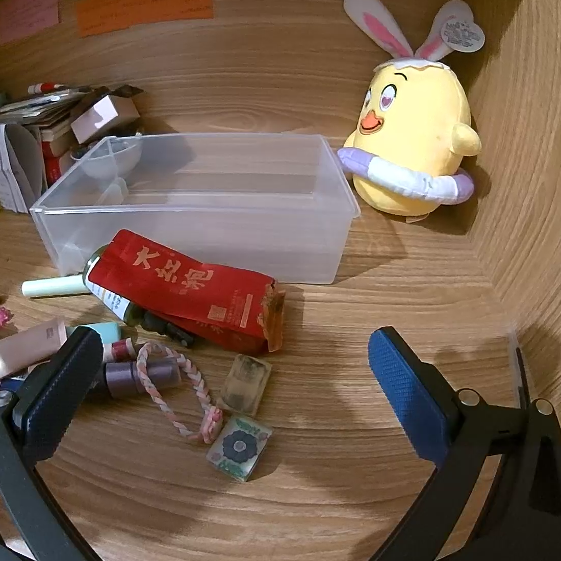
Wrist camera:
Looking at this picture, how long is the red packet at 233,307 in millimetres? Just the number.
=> 134
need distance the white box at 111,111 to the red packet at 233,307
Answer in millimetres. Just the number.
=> 304
